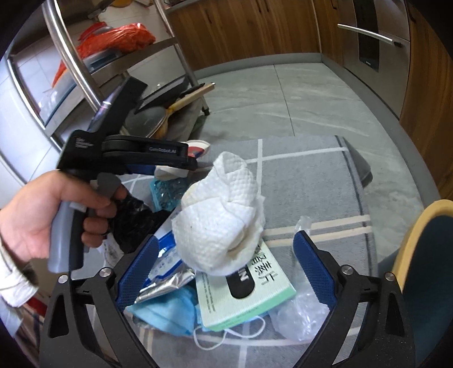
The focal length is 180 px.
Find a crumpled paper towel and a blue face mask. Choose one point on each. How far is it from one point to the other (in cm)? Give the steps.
Crumpled paper towel: pixel (221, 224), depth ~ 11.5 cm
Blue face mask: pixel (167, 308), depth ~ 12.1 cm
Difference across the image ~ 9.7 cm
Depth difference = 12.1 - 11.5 = 0.6 cm
Total distance = sqrt(difference across the image**2 + depth difference**2) = sqrt(9.7**2 + 0.6**2) = 9.7 cm
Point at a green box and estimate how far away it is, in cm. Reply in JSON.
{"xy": [246, 286], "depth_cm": 10.9}
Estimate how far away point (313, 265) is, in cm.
8.0
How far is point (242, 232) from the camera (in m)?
0.12
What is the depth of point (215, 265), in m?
0.11
